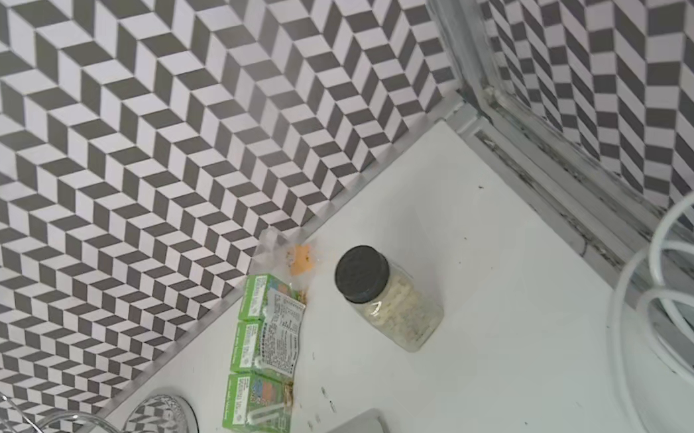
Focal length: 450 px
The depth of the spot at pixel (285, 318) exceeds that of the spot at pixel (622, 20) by 16.0 cm.
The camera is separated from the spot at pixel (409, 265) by 47.0 cm.
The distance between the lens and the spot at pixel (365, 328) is 45.6 cm.
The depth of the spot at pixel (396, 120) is 54.7 cm.
